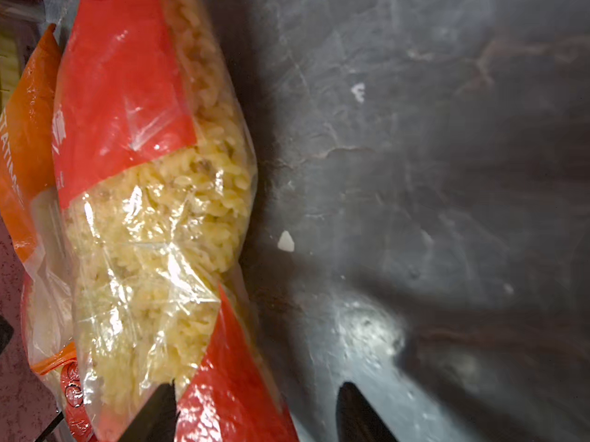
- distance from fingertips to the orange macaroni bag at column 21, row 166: 0.272 meters
